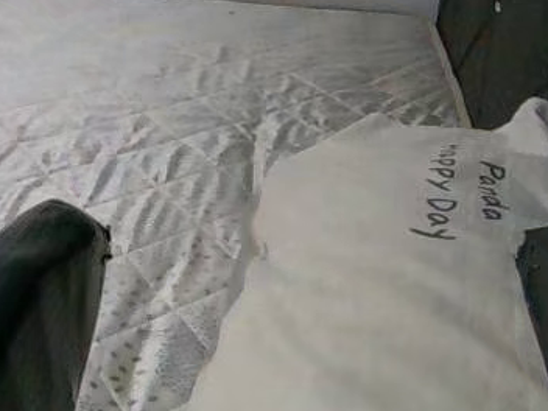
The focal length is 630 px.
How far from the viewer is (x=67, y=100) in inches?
38.69

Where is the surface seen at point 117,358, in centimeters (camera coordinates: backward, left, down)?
(-58.8, 14.5, 14.3)

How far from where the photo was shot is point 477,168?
55.1 centimetres

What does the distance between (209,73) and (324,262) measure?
69.3 centimetres

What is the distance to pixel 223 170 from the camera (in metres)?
0.857

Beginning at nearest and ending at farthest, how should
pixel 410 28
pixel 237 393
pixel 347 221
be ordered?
pixel 237 393, pixel 347 221, pixel 410 28

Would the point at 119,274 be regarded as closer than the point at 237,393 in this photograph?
No

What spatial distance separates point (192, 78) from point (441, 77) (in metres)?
0.438

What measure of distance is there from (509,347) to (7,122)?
780 millimetres

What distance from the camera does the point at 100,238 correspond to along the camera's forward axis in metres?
0.096

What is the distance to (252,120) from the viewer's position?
968 millimetres

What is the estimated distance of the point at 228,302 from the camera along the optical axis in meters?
0.656

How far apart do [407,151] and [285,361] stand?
0.266 m

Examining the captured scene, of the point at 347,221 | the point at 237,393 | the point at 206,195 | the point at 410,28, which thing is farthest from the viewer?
the point at 410,28

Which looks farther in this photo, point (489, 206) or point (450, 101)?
point (450, 101)

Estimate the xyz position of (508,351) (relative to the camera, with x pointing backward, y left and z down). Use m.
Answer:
(-0.379, -0.139, 0.087)

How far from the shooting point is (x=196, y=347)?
608 mm

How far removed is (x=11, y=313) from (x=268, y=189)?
576 millimetres

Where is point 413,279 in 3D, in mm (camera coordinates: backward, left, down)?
(-433, -95, 51)

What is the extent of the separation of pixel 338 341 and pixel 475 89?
70.3cm

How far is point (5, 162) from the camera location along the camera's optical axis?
83.1cm

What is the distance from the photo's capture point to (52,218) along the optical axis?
0.279ft
